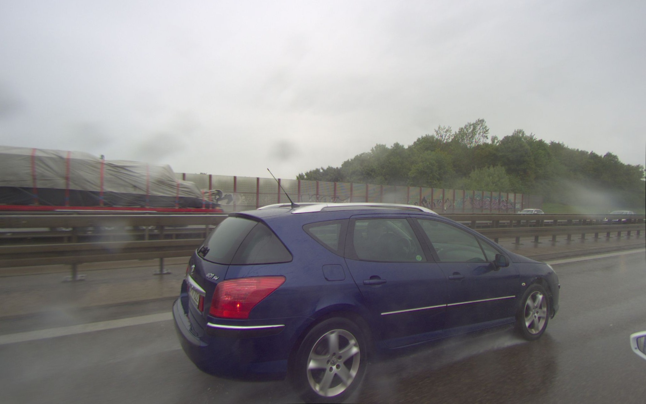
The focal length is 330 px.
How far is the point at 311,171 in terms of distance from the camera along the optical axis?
3081 inches

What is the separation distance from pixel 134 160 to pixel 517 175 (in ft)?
238

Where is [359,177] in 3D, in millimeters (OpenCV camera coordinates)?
(6283, -4626, 60326)

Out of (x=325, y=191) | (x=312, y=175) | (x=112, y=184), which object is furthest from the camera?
(x=312, y=175)

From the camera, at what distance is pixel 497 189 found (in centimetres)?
5827

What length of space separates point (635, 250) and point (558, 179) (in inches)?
2883

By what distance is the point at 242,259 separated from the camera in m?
2.06

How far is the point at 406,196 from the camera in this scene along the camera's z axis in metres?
38.2

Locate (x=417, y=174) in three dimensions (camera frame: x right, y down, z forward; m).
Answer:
(14.77, -4.65, 52.96)

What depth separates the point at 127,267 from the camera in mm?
13135

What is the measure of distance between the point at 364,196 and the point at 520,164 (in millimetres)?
48067

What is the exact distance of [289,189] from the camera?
3061cm

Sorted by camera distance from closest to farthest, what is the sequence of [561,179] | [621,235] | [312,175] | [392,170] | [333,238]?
[333,238] → [621,235] → [392,170] → [312,175] → [561,179]

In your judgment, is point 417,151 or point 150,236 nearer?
point 150,236

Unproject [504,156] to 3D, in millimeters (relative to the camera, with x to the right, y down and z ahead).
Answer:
(36275, -9417, 67183)

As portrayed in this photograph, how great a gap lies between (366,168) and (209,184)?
154ft

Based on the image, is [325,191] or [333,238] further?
[325,191]

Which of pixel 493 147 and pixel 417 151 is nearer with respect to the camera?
pixel 417 151

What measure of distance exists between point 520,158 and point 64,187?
73.5 m

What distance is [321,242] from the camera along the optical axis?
254 cm

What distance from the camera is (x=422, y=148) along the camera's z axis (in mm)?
79102

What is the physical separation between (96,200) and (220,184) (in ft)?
15.7

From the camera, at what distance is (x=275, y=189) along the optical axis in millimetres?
29938
